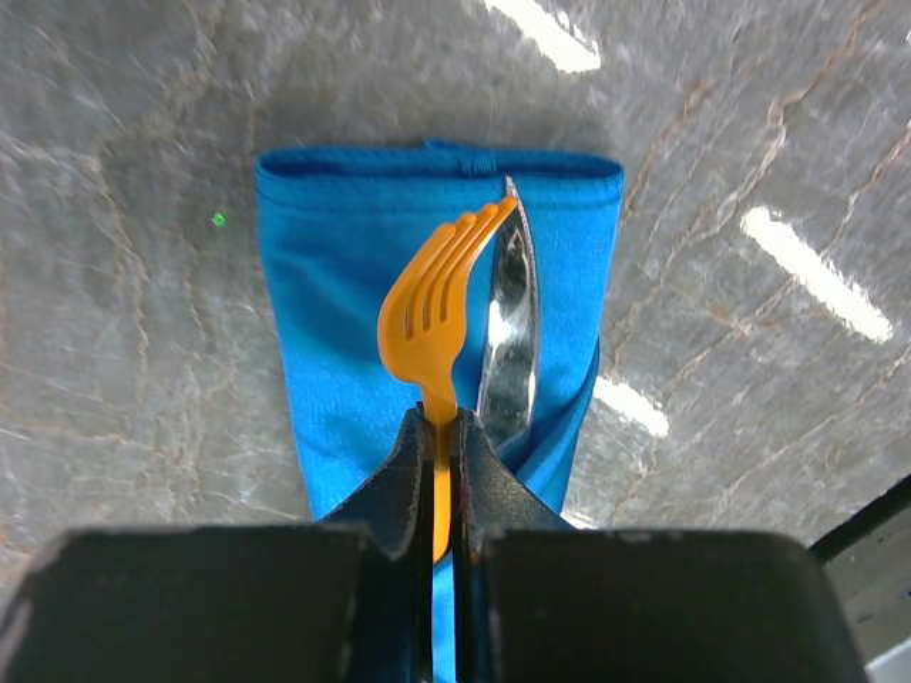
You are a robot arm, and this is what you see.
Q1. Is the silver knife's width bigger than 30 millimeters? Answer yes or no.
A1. no

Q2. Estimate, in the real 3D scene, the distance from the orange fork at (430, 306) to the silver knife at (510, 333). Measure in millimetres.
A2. 42 millimeters

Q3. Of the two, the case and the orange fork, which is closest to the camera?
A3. the orange fork

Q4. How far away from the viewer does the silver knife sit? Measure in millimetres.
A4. 162 millimeters

